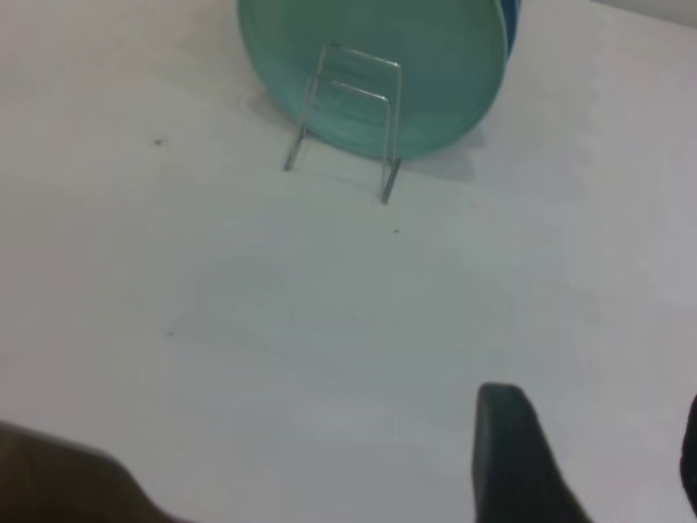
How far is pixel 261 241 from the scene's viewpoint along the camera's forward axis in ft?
1.660

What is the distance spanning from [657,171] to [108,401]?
48.7cm

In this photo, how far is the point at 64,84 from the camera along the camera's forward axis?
0.563 metres

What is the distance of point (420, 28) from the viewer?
0.487 m

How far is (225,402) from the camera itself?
43.8 centimetres

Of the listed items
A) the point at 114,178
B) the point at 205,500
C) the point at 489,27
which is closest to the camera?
the point at 205,500

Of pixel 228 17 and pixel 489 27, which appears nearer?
pixel 489 27

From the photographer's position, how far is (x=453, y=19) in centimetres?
47.0

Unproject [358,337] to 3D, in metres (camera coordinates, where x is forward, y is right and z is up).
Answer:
(0.474, 0.012, -0.051)

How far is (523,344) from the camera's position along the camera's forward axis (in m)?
0.486

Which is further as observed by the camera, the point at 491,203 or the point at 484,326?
the point at 491,203

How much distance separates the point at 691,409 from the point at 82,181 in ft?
1.574

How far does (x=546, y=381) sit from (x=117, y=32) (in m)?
0.472

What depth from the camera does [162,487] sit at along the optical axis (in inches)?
16.01

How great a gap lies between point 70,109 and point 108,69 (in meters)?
0.054

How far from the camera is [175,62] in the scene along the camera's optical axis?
0.591 meters

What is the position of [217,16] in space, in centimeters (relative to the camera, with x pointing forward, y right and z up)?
(62.7, -11.8, 23.5)

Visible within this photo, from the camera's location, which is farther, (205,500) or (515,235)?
(515,235)

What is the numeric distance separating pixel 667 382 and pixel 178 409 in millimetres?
345

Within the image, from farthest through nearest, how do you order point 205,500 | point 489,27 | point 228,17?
point 228,17, point 489,27, point 205,500

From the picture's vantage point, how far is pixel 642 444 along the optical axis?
1.498 feet

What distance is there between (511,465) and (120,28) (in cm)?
60.7

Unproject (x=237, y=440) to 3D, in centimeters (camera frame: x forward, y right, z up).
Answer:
(42.7, -6.7, -11.2)
